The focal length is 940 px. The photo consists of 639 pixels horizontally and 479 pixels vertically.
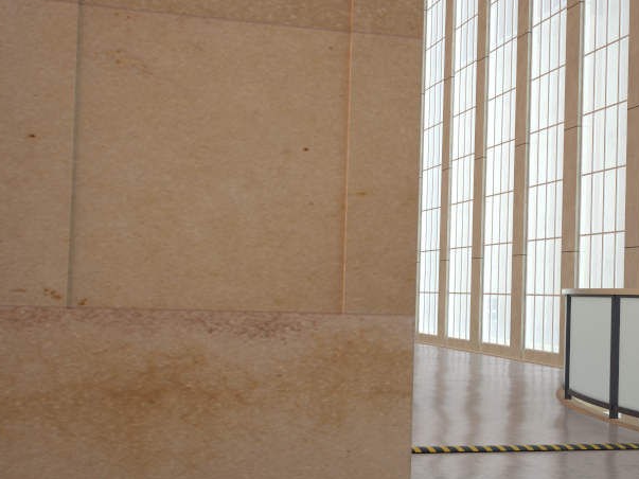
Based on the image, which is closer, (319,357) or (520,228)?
(319,357)

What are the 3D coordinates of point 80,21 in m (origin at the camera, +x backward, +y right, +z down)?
(-6.48, -1.63, -1.48)

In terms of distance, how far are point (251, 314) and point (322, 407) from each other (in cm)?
85

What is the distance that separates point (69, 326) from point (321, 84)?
247 centimetres

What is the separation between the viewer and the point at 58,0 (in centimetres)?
643

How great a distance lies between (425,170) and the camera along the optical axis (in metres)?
38.5

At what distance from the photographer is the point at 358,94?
6893mm

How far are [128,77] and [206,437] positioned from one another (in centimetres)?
254

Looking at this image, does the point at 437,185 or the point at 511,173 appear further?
the point at 437,185

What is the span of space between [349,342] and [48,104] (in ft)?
8.71

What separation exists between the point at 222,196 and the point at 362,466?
2199 millimetres

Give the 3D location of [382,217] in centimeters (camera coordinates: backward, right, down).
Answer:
(-689, 46, -16)

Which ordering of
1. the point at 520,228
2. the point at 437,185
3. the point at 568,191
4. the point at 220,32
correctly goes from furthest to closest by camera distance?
the point at 437,185, the point at 520,228, the point at 568,191, the point at 220,32

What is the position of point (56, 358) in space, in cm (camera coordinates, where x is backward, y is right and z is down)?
(-631, -176, 80)

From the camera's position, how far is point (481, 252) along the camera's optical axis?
1270 inches

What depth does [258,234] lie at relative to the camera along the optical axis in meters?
6.70

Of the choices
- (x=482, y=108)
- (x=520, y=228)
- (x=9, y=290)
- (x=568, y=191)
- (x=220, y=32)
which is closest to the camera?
(x=9, y=290)

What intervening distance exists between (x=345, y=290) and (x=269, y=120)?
4.41 ft

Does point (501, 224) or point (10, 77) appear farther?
point (501, 224)

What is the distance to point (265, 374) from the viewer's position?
6635 millimetres

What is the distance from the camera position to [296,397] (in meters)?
6.68

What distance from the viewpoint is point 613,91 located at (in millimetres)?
24613

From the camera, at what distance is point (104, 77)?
6.50 m
